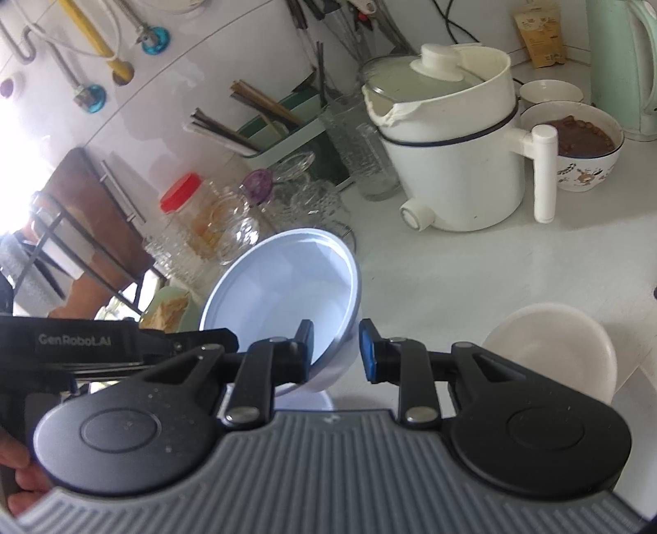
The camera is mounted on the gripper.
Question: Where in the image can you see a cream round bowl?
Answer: <550, 349>

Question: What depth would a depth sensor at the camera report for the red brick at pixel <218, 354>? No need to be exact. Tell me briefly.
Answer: I can't find the red brick in this picture.

